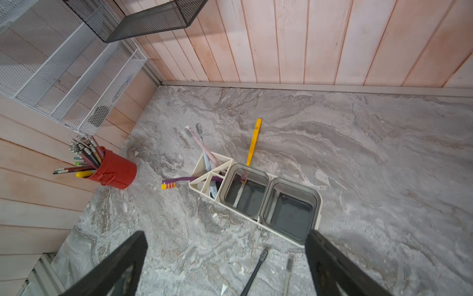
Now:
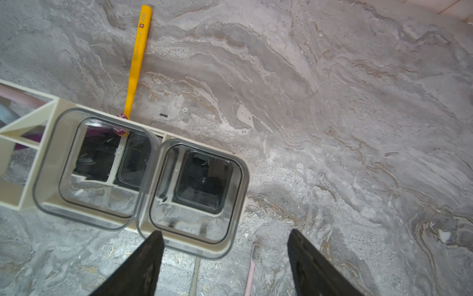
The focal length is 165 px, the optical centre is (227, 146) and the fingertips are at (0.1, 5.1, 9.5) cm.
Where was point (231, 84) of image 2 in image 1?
[310, 156]
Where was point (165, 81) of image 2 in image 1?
[266, 154]
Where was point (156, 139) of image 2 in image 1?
[269, 177]
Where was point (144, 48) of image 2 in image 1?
[256, 138]
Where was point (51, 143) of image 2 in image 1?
[228, 176]
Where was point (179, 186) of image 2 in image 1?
[273, 219]
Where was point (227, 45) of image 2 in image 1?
[306, 133]
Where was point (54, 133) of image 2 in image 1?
[229, 172]
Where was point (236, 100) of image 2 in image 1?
[314, 166]
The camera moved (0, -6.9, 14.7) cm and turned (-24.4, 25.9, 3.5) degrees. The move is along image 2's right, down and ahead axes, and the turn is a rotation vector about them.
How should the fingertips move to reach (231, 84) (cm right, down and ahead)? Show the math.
In image 1: (310, 156)
Lens distortion: small
Without the rotation = (310, 156) rotated by (24.4, -25.9, -3.5) degrees = (229, 82)
Shift in x = 229 - 231 = -2 px, too small to triangulate
Depth by eye ~ 25.2 cm
Right of the camera ~ 0.6 cm
Down from the camera ~ -8.7 cm
From the fingertips = (right, down, depth) - fingertips = (0.6, -8.7, 25.2) - (0.1, 5.1, 9.5) = (0.5, -13.8, 15.7) cm
Between the fingers? no
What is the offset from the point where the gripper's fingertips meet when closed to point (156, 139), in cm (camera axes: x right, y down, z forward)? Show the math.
In image 1: (269, 177)
Lens distortion: small
Without the rotation = (269, 177) rotated by (24.4, -25.9, -3.5) degrees = (192, 104)
Shift in x = 192 - 156 = 36 px
Pixels from centre = 192 - 227 = -35 px
Depth = (focal length * move right - pixels from centre * move ahead) / shift = (165 * 0 - (-35) * 14.7) / 36 = (0 - (-514.5)) / 36 = 514.5 / 36 = 14.3 cm
Right of the camera = (x - centre x) * depth / focal length = (156 - 227) * 14.3 / 165 = -6.2 cm
Down from the camera = (y - centre y) * depth / focal length = (139 - 146) * 14.3 / 165 = -0.6 cm
From the fingertips = (right, down, depth) - fingertips = (-6.2, -0.6, 14.3) - (0.1, 5.1, 9.5) = (-6.3, -5.7, 4.8) cm
Between the fingers? no
